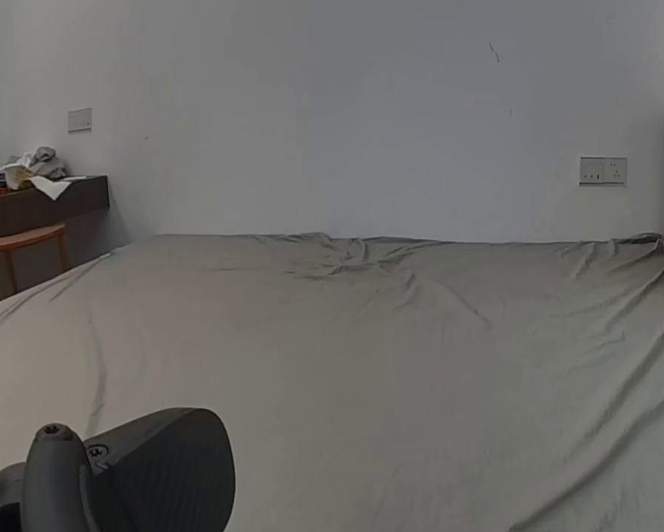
What is the Euclidean distance between the spot at (x=274, y=82) and the spot at (x=425, y=492) (cm)?
Answer: 137.9
Depth estimate for the spot at (x=443, y=201), please. (Unit: cm)
Answer: 138.5
farther from camera: the spot at (x=616, y=338) than the spot at (x=614, y=19)? Return a boolean.
Answer: False
From the camera, how far is the spot at (x=425, y=492) (cm)?
Answer: 42.7
distance the spot at (x=468, y=233) and the spot at (x=616, y=338)
(Unit: cm)
Answer: 79.0
Estimate depth: the spot at (x=274, y=82). (Unit: cm)
Answer: 143.4
Of the spot at (x=468, y=233) and the spot at (x=459, y=368), which one is farther from the camera?
Answer: spot at (x=468, y=233)
